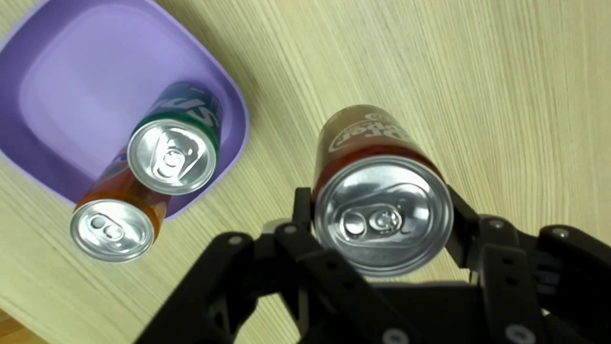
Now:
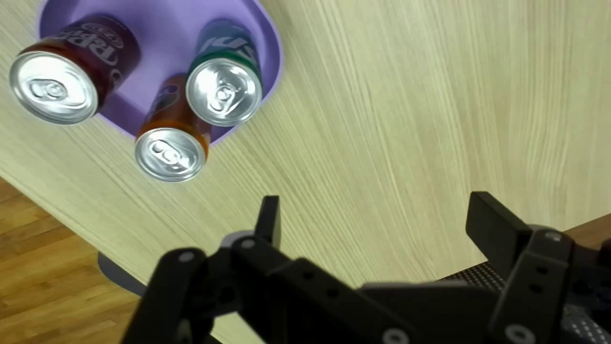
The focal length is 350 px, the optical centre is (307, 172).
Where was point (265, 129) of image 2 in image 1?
[236, 196]
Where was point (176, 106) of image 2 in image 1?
[122, 174]
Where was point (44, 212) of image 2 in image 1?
hidden
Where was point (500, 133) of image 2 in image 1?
[493, 192]
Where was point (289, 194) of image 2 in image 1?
hidden
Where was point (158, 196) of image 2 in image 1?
[118, 276]
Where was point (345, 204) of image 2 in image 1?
hidden
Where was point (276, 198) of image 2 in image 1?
moved
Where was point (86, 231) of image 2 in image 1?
[34, 321]
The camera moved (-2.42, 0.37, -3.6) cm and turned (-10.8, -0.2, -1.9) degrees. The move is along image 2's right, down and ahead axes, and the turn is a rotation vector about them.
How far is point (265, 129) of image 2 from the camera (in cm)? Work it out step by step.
Same point in image 1: (236, 196)
Lens distortion: small
Without the rotation = (236, 196) rotated by (10.8, 0.2, 1.9) degrees = (237, 127)
Shift in x = 237 - 265 = -28 px
Pixels from centre = 237 - 307 = -70 px
Depth = (focal length · move right - pixels from centre · move ahead) / shift = (350 · (-2.42) - (-70) · (-3.6)) / (-28) = (-847 - 252) / (-28) = -1099 / (-28) = 39.2 cm
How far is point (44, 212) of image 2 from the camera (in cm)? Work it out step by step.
Same point in image 1: hidden, so can't triangulate
Depth by eye ≈ 129.2 cm
